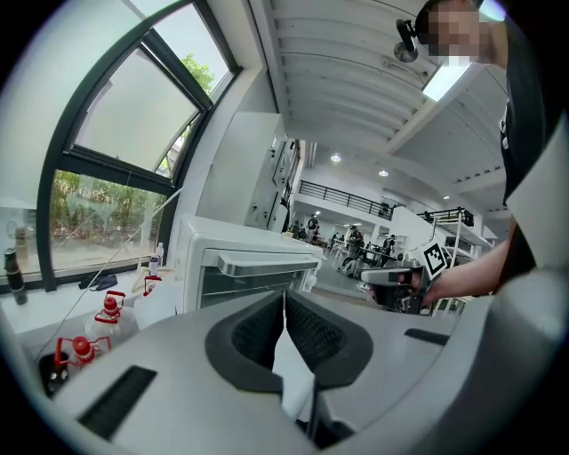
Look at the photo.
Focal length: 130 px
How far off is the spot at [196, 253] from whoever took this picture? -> The spot at [196, 253] sits about 195 mm away.
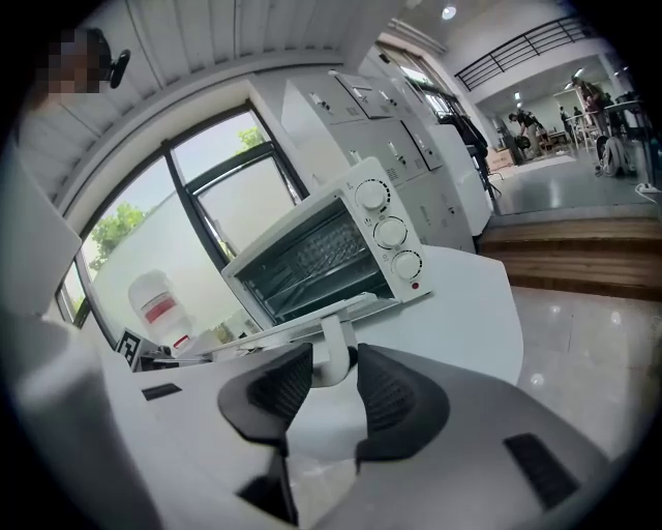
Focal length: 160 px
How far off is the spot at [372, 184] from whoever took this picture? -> The spot at [372, 184] sits about 218 mm away.
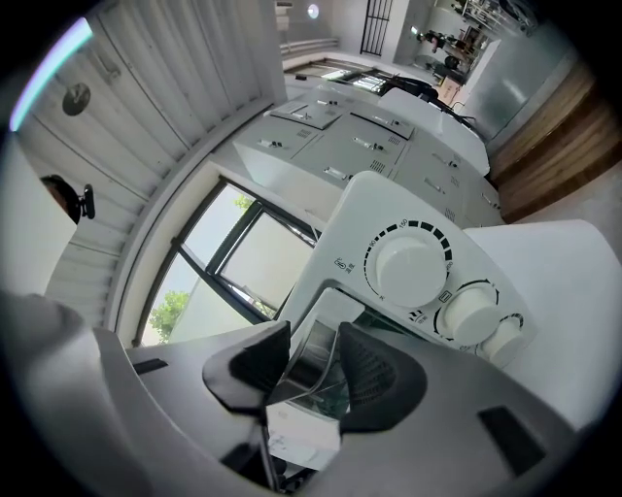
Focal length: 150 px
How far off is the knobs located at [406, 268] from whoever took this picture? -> The knobs located at [406, 268] sits about 75 mm away.
